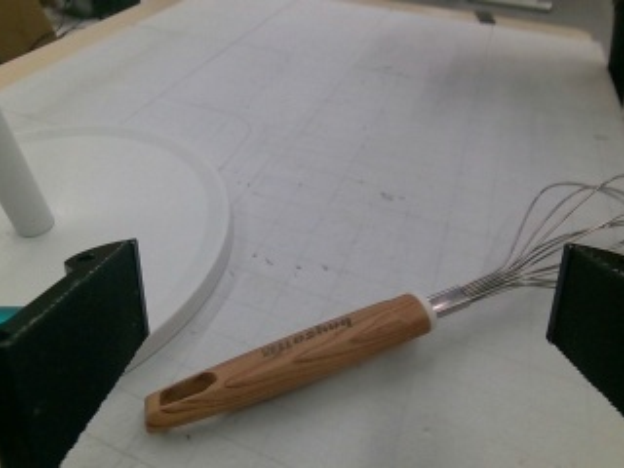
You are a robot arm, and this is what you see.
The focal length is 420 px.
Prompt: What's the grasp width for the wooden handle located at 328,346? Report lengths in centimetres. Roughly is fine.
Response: 2cm

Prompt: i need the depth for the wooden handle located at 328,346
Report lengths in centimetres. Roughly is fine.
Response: 17cm

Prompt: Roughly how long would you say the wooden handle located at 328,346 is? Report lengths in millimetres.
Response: 121mm

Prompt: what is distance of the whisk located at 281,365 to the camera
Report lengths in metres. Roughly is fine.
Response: 0.17m

